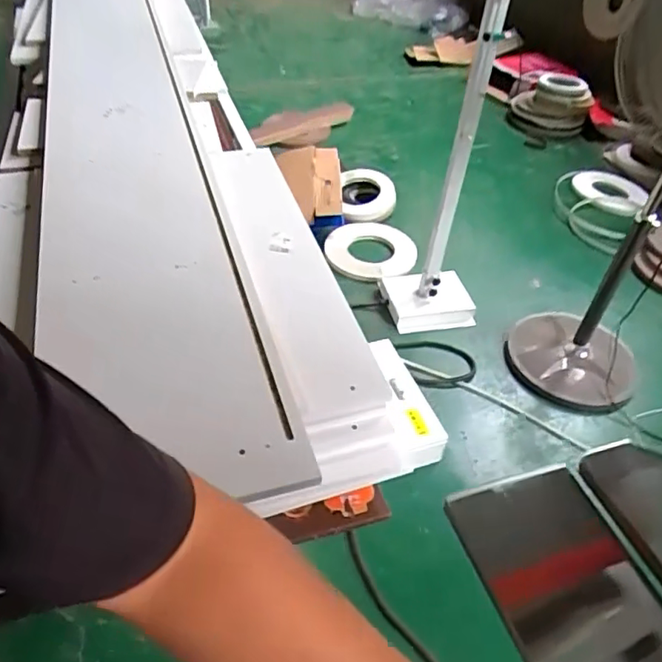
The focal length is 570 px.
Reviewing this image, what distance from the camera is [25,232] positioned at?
109.1 centimetres

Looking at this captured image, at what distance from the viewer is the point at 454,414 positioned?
1.91 m

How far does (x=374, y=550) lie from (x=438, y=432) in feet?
1.24

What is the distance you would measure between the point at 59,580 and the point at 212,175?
1.05m

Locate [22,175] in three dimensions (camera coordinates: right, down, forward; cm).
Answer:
(-62.2, -31.3, 114.2)

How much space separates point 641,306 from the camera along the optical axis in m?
2.42

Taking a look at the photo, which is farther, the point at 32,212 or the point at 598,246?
the point at 598,246

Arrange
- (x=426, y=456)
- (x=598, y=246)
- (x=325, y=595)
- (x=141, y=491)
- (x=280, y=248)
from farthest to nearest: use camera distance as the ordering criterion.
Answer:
(x=598, y=246), (x=426, y=456), (x=280, y=248), (x=325, y=595), (x=141, y=491)

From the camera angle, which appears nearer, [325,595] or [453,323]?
[325,595]

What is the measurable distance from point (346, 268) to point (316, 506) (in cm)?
171.3

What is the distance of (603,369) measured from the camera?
2.04 meters

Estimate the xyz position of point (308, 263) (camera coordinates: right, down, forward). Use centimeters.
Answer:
(-4.2, -12.5, 106.0)

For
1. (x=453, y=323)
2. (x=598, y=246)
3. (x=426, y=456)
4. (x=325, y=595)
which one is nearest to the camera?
(x=325, y=595)

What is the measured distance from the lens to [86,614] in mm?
1285

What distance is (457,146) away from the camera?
5.828 feet

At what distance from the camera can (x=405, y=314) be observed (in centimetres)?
222.7

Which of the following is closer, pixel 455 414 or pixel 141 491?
pixel 141 491

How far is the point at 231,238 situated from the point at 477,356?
4.149ft

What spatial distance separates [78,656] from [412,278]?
1.62m

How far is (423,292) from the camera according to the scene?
217.7cm

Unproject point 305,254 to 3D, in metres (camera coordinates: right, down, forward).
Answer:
(-0.047, -0.142, 1.062)

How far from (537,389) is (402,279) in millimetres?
648

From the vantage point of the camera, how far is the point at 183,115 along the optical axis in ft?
4.30
